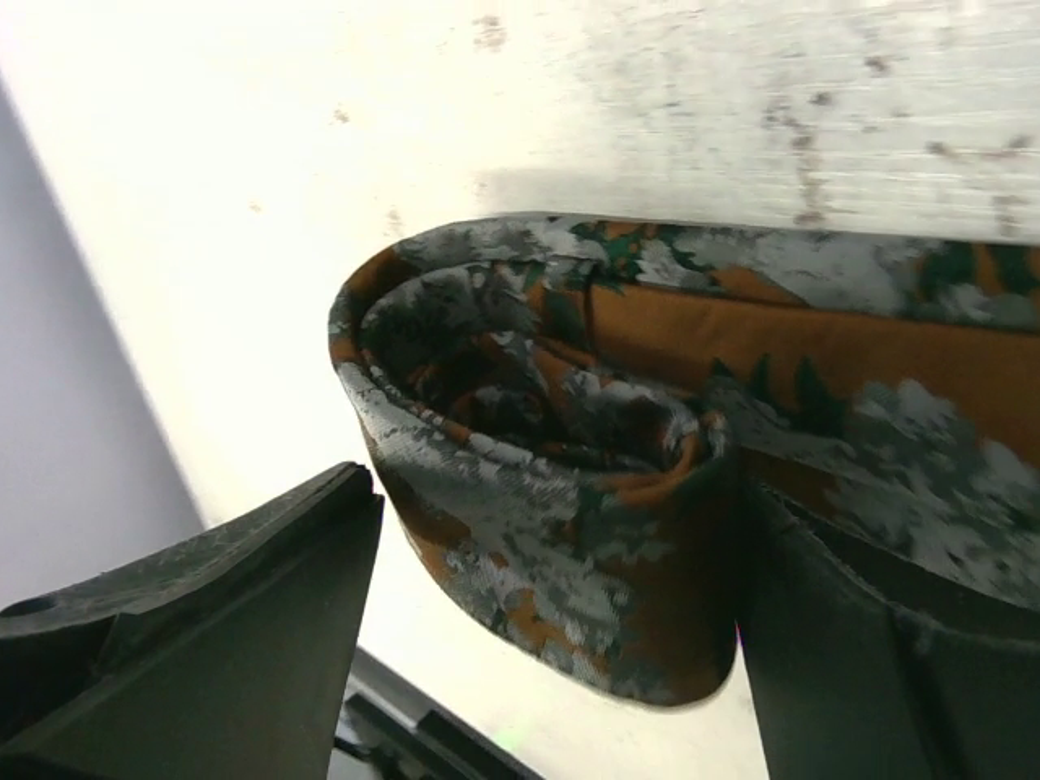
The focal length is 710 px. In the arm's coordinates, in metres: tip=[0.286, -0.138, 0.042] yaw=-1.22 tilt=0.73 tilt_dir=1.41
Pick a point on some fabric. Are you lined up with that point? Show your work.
Fabric: at (626, 382)
Where the gripper would land, going straight down: (543, 478)
Error right in the image ≈ 0.014 m
Error up in the image ≈ 0.025 m
Image right, in the arm's axes = (cos(yaw), sin(yaw)) = (cos(-1.22), sin(-1.22)) = (0.344, -0.939)
Image up, in the arm's axes = (-sin(yaw), cos(yaw)) = (0.939, 0.344)
Move = error right × image right + error up × image up = 0.014 × (0.344, -0.939) + 0.025 × (0.939, 0.344) = (0.028, -0.005) m
Goal = tip + move = (0.286, -0.138) + (0.028, -0.005) = (0.314, -0.143) m
Length of the move = √(0.028² + (-0.005)²) = 0.028 m
Lined up (within 0.02 m)? 0.028 ≥ 0.02, so no
